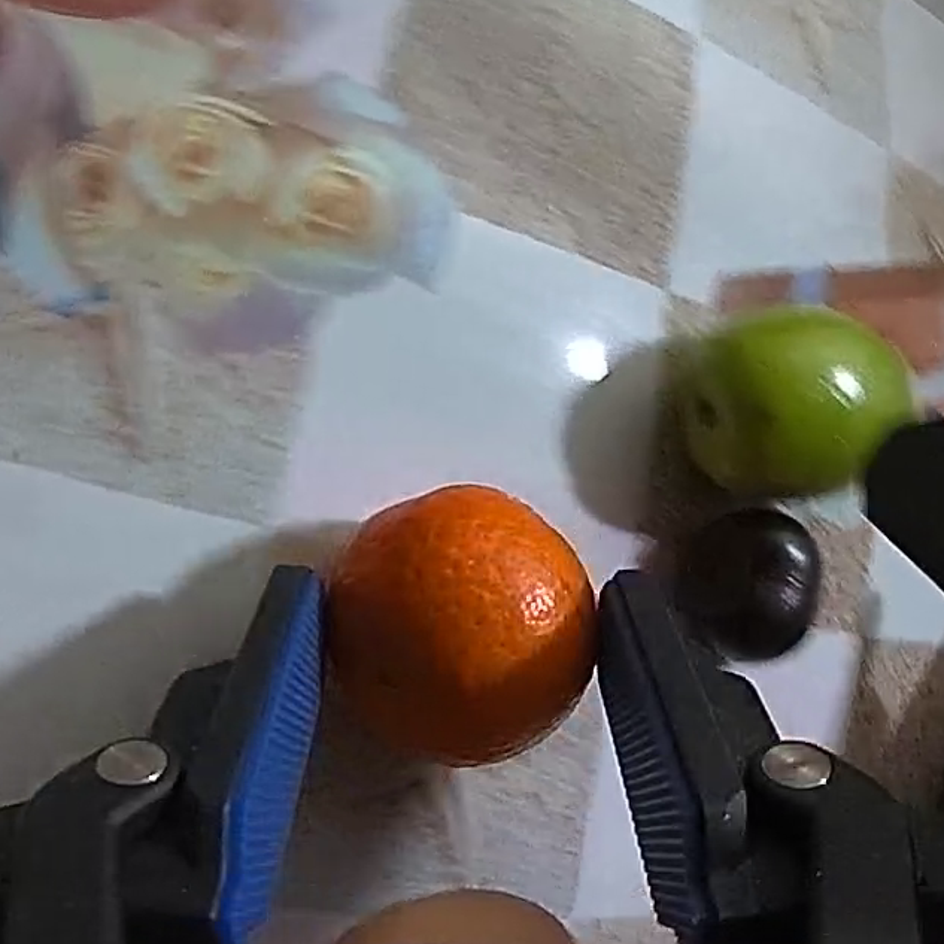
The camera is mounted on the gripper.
need width of the orange at (455, 601)
(in metres) Return JSON.
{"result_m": 0.035}
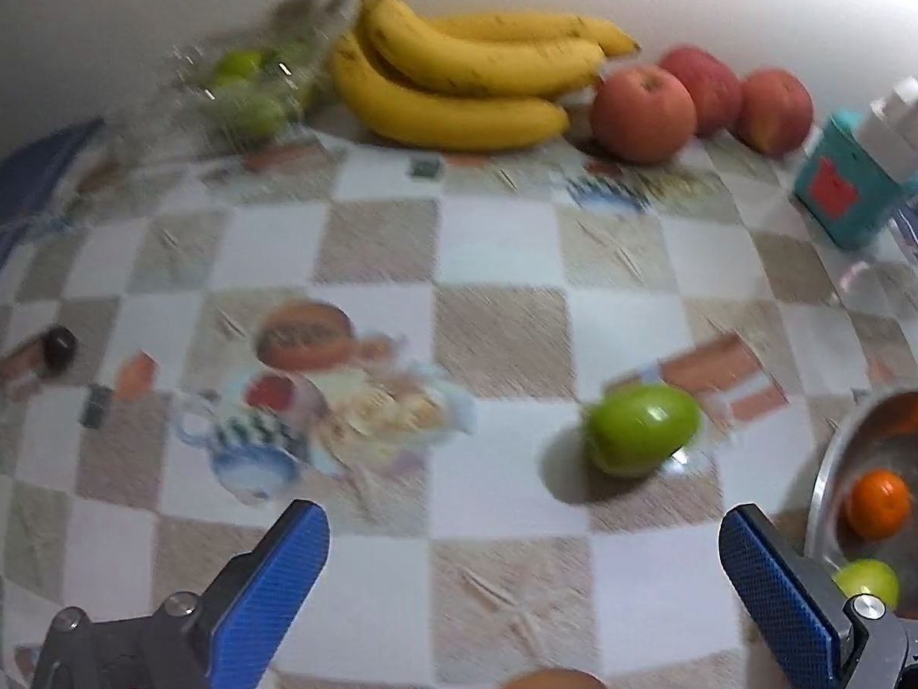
need width of the green fruit at (637, 426)
(in metres) Return JSON.
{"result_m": 0.035}
